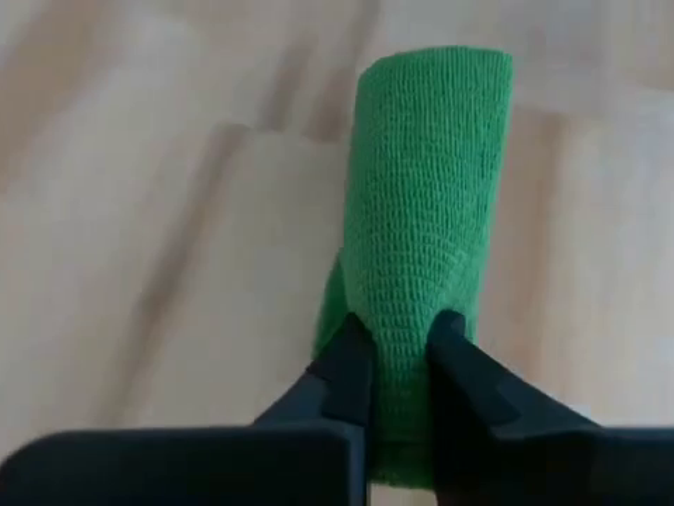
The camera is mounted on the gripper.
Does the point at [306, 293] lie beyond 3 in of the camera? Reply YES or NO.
YES

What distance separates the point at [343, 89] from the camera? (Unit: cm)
Looks like 16.3 cm.

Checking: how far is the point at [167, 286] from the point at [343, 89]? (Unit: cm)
roughly 9.0 cm

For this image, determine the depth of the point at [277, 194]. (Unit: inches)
Close to 5.8 in.

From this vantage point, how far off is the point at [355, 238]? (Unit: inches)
4.1 in, roughly.

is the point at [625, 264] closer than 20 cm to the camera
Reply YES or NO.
YES

